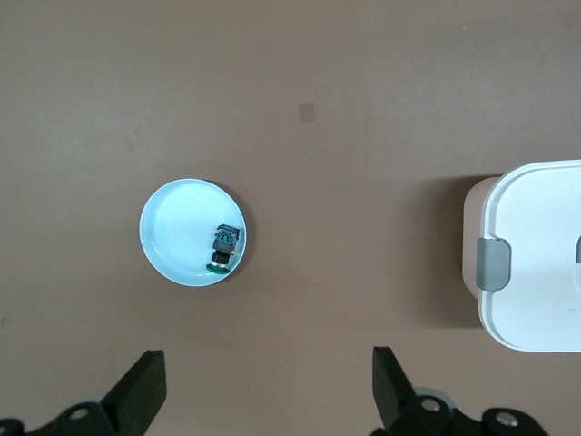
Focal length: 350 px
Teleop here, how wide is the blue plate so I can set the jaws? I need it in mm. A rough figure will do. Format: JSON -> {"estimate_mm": 186}
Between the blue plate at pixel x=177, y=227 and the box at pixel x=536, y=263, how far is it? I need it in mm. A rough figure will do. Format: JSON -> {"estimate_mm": 529}
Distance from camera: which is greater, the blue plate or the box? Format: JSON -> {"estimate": "blue plate"}
